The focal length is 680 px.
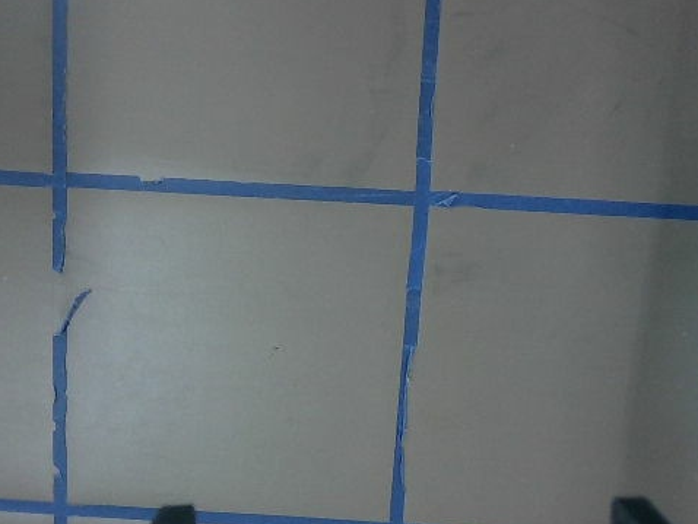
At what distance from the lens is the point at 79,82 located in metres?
0.454

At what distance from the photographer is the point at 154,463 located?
490mm

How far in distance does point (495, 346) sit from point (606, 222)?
0.369 ft

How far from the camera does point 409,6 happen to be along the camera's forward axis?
442 mm

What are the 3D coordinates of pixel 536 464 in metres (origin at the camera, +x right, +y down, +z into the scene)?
(0.134, 0.145, 0.483)

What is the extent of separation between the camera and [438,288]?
0.467 meters

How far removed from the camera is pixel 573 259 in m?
0.462

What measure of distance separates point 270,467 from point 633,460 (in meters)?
0.259

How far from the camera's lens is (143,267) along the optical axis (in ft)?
1.543

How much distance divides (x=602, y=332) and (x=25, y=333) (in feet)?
1.324

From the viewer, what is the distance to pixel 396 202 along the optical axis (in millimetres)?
459

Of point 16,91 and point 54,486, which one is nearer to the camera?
point 16,91

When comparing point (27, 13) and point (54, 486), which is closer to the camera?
point (27, 13)

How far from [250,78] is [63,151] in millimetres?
137

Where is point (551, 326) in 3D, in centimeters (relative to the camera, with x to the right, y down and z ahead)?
(14.0, 4.4, 46.9)

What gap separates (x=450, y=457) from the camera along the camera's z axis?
484 millimetres

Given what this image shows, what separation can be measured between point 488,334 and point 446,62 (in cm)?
18.6

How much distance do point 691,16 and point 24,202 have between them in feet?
1.508

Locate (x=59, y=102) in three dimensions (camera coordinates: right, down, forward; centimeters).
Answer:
(-19.4, -10.7, 45.7)

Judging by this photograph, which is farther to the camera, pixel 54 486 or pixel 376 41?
pixel 54 486

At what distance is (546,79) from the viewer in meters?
0.446
